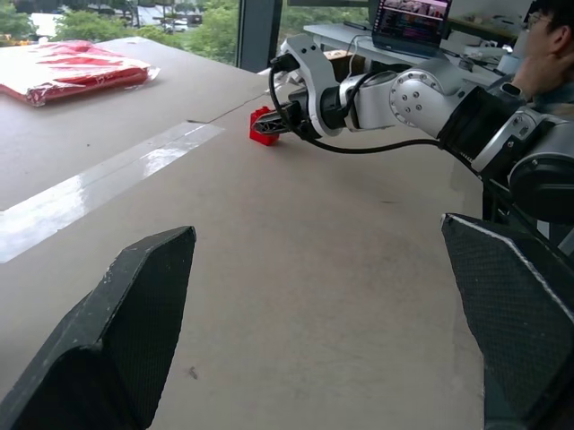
how far away is the person seen at [549, 45] from the camera in this shot
Answer in centimetres.
89.9 cm
Check whether the camera can see a laptop.
yes
